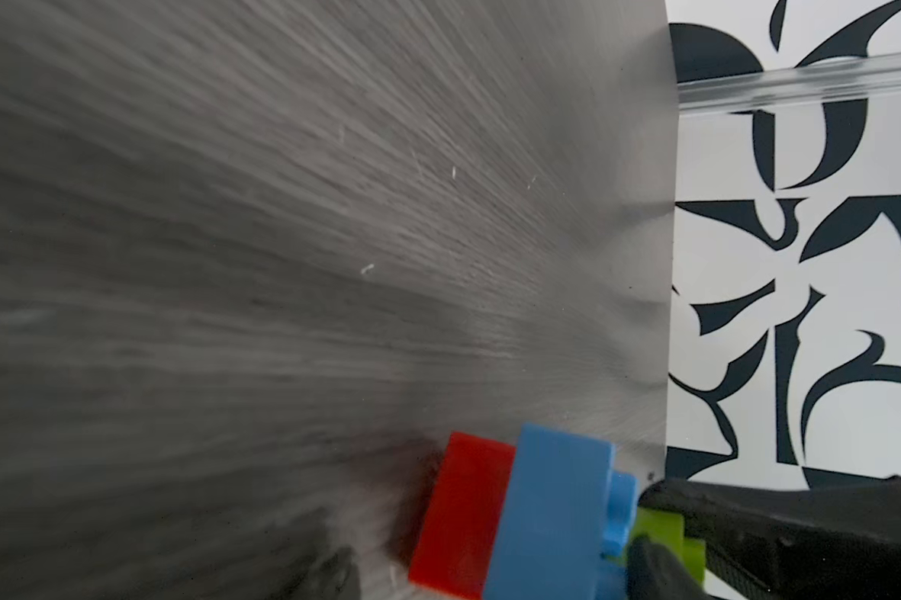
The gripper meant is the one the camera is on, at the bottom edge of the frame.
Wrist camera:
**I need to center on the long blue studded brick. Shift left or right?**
right

